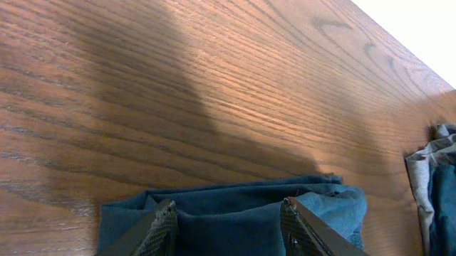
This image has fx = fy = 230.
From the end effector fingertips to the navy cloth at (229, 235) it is 57 mm.
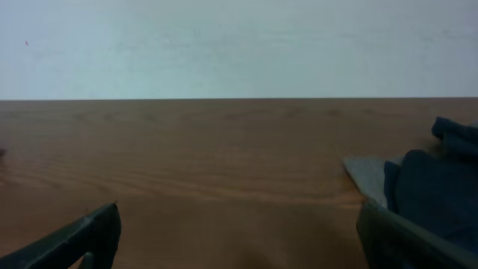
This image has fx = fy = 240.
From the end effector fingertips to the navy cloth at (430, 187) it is 302 mm.
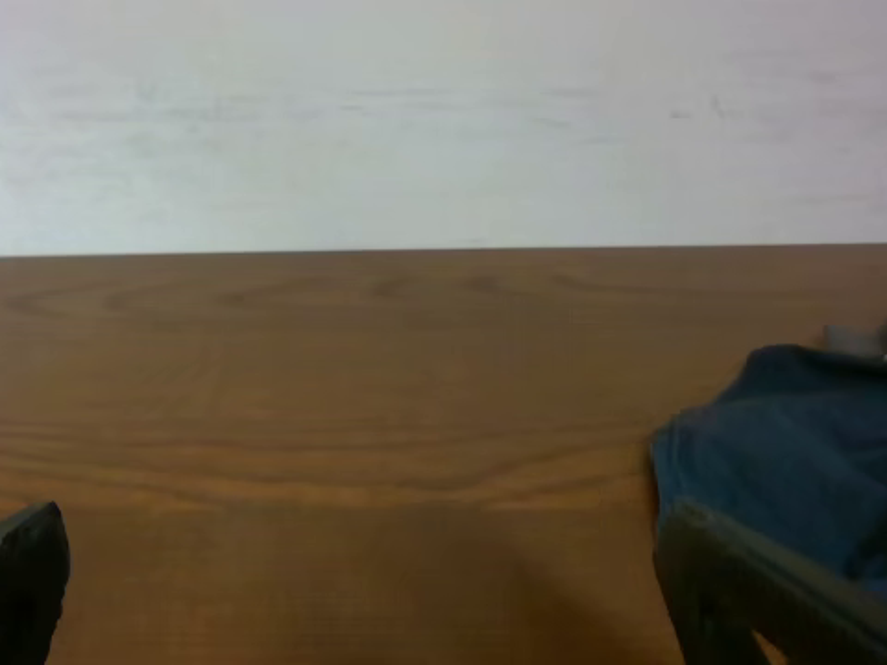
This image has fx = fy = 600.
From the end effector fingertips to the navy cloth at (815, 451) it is 312 mm.
